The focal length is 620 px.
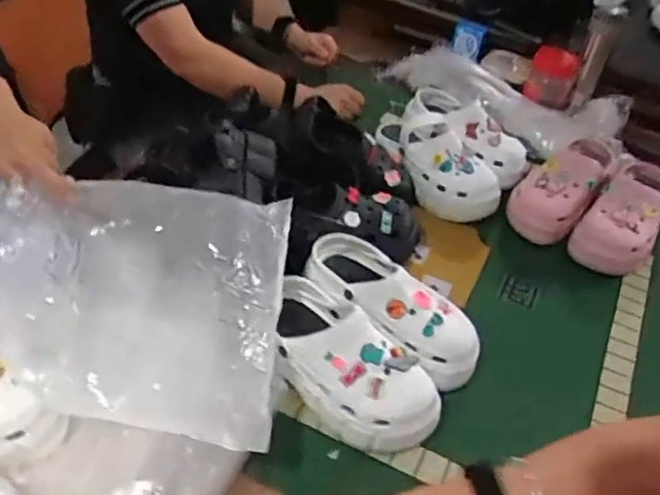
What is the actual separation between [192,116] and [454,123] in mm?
611

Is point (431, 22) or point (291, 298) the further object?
point (431, 22)

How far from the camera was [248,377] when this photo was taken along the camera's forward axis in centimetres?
65.6

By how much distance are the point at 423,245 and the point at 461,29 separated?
0.751 metres

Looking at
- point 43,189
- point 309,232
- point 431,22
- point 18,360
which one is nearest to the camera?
point 18,360

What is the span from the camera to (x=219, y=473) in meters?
0.626

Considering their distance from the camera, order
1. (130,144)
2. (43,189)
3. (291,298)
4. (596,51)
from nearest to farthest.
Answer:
1. (43,189)
2. (291,298)
3. (596,51)
4. (130,144)

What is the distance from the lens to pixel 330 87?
4.153 ft

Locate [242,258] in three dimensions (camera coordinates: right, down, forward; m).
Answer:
(-0.102, 0.013, 0.728)

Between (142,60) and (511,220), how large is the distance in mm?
824

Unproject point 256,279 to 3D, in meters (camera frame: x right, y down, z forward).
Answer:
(-0.085, 0.037, 0.726)

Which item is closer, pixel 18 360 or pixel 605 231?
pixel 18 360

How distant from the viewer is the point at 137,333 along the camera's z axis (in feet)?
2.128

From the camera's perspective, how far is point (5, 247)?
623 millimetres

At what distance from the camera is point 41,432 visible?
64.7 centimetres

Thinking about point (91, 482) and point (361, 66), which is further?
point (361, 66)

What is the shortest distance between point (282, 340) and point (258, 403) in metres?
0.105

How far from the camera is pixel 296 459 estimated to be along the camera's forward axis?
0.720m

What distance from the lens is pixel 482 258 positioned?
3.333ft

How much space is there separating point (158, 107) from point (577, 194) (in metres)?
0.910

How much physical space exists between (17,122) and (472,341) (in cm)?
60.2

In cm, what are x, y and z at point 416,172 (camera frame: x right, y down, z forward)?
(15.0, -12.9, 106.3)

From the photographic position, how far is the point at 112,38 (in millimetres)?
1286
